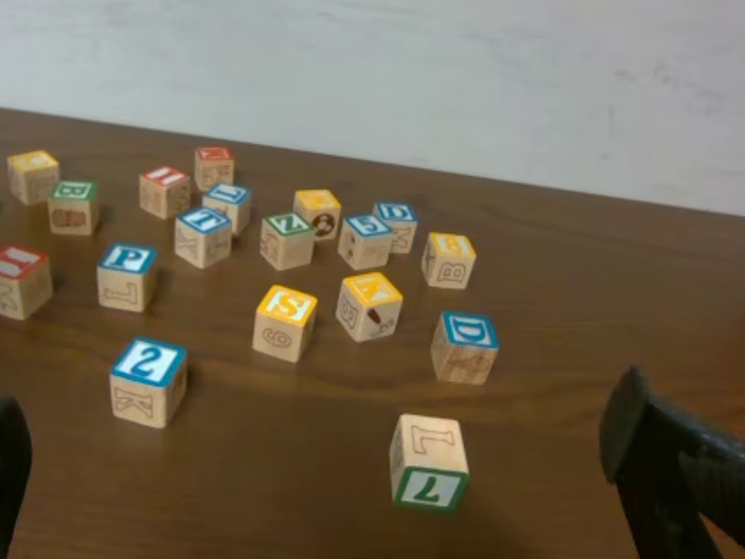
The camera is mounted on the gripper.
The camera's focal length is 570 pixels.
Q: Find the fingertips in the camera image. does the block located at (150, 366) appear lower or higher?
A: higher
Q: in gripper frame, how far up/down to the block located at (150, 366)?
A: 10.4 centimeters down
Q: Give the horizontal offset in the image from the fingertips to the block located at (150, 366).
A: 8.1 centimeters to the left
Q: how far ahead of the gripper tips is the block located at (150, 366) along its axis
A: approx. 15.9 centimeters
